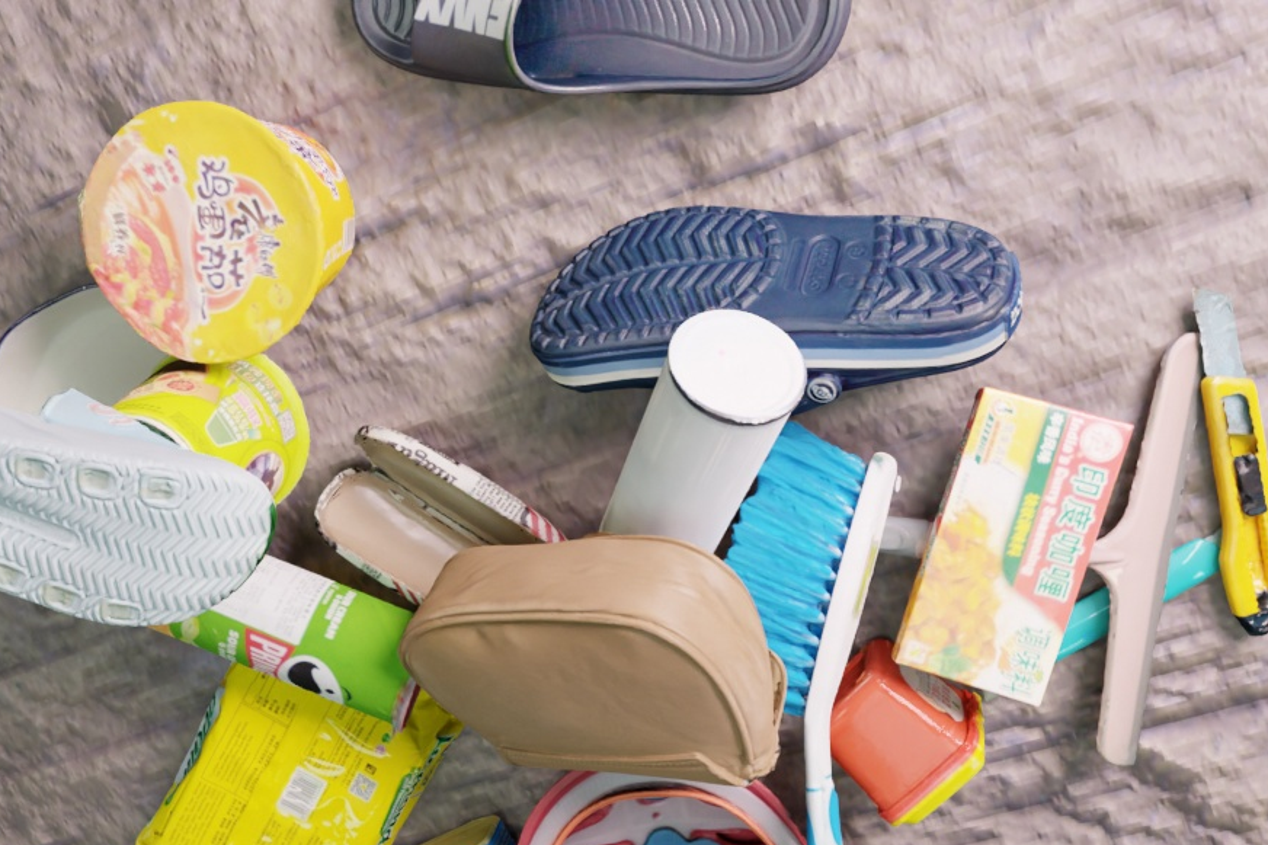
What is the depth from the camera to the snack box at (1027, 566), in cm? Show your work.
Edges: (1059, 406), (963, 685)
Real size across the view ≈ 15.7 cm
Apparent size = sqrt((1059 - 963)^2 + (685 - 406)^2) = 295 px
Focal length ≈ 1330 px
Distance from the camera = focal length * real size / apparent size = 1330 * 15.7 / 295 = 70.8 cm
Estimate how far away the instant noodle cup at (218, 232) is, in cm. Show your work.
Edges: (80, 229), (354, 229)
Real size across the view ≈ 15.6 cm
Apparent size = 354 - 80 = 274 px
Distance from the camera = focal length * real size / apparent size = 1330 * 15.6 / 274 = 75.7 cm
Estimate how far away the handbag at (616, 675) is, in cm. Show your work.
Edges: (401, 641), (786, 675)
Real size across the view ≈ 20.8 cm
Apparent size = sqrt((786 - 401)^2 + (675 - 641)^2) = 386 px
Distance from the camera = focal length * real size / apparent size = 1330 * 20.8 / 386 = 71.7 cm
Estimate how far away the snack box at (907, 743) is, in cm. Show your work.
Edges: (889, 640), (890, 824)
Real size across the view ≈ 10.7 cm
Apparent size = sqrt((890 - 889)^2 + (824 - 640)^2) = 184 px
Distance from the camera = focal length * real size / apparent size = 1330 * 10.7 / 184 = 77.3 cm
